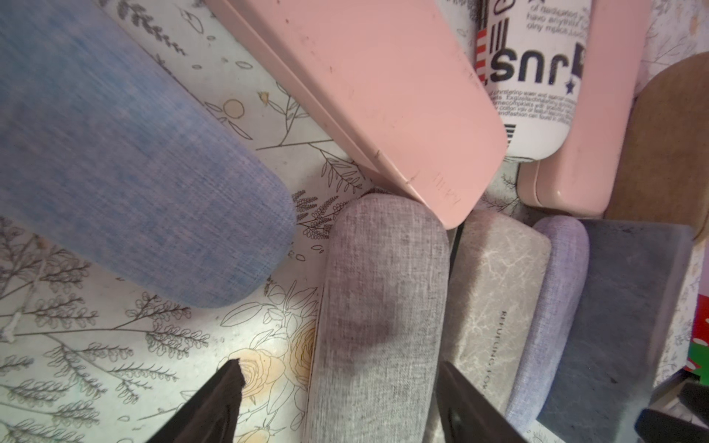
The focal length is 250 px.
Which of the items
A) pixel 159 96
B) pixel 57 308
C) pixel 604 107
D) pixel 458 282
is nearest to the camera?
pixel 159 96

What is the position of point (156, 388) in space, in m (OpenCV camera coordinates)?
(-0.088, 0.070, 0.115)

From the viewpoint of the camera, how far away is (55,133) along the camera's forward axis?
0.225 ft

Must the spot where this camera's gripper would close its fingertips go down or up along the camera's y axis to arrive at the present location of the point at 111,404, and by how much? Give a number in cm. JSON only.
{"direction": "down", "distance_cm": 2.2}

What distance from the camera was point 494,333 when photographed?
14.5cm

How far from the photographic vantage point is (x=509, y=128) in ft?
0.478

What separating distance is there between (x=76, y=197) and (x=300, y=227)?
81mm

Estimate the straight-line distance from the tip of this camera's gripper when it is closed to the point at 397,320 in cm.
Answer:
3.1

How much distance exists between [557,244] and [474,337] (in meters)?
0.087

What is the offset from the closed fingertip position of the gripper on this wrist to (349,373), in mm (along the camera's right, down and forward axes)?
(1, 8, 12)

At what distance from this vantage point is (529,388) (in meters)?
0.164

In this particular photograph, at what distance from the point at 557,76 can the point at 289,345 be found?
20.6 centimetres

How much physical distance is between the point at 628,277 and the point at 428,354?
0.554ft

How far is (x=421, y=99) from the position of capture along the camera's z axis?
0.380 ft

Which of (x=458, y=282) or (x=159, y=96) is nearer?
(x=159, y=96)

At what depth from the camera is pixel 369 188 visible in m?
0.144

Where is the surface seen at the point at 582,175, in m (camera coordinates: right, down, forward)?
(0.163, -0.034, 0.170)

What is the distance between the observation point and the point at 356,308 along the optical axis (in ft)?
0.348

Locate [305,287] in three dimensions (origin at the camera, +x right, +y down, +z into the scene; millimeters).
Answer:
(-23, 30, 137)

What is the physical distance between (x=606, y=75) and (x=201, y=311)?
0.919 feet

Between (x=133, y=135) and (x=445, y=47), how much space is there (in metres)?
0.130

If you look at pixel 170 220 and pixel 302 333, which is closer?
pixel 170 220

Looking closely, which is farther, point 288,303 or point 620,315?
point 620,315

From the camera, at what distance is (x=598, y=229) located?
0.613 ft

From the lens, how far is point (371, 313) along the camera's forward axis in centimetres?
10.9

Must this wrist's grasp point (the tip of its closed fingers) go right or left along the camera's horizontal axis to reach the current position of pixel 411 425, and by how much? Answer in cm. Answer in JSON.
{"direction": "right", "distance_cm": 3.2}

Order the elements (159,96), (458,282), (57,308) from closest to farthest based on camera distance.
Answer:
(159,96)
(57,308)
(458,282)
